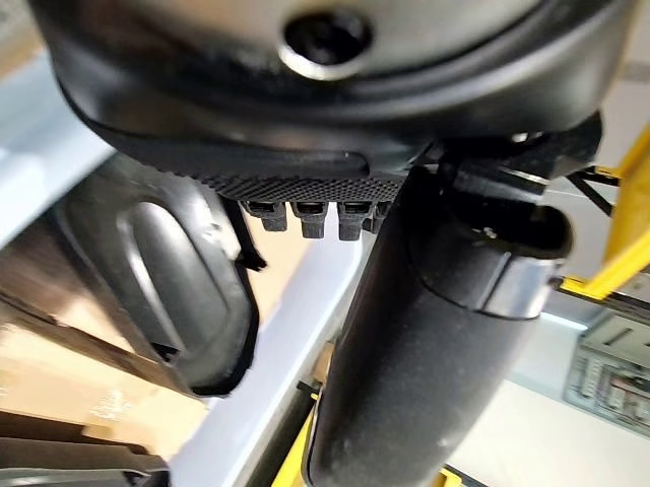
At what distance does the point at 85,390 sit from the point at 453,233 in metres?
0.321

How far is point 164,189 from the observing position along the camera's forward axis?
238 millimetres

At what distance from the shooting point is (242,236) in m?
0.336

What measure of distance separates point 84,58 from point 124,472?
1.165 ft

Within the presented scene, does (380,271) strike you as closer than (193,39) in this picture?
No

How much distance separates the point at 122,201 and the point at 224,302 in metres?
0.155

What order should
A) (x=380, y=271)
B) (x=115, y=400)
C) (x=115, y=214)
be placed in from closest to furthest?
(x=380, y=271), (x=115, y=214), (x=115, y=400)

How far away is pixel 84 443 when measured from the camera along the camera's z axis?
0.846 ft

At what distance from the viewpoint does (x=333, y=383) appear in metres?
0.087

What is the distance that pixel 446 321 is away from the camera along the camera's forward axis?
65 millimetres

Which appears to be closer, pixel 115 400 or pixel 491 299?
pixel 491 299

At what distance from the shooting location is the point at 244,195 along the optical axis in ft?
0.298

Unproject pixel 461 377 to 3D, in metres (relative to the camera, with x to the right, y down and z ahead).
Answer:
(0.027, 0.027, 0.070)

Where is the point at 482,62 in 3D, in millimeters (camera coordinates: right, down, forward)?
(21, -29, 46)

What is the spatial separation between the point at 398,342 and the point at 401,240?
2.3 centimetres

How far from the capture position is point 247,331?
1.263ft

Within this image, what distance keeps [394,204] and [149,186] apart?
0.225 m

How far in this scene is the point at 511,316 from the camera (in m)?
0.061

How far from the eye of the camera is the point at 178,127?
0.053 metres

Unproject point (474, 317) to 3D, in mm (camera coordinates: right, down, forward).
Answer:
(27, 12, 62)

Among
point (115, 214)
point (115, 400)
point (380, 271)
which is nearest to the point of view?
point (380, 271)
